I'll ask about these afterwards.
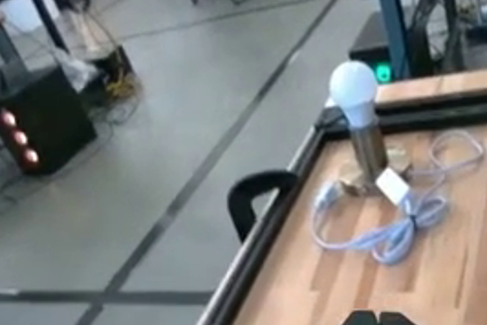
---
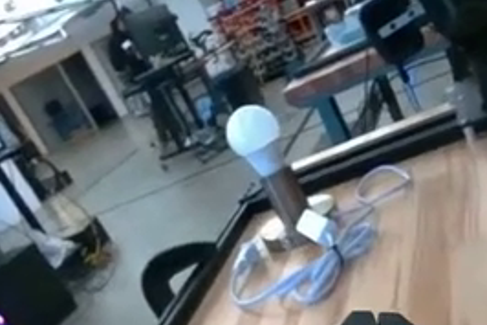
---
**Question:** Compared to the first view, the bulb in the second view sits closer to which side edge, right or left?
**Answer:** Left.

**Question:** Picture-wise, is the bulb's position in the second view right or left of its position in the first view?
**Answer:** Left.

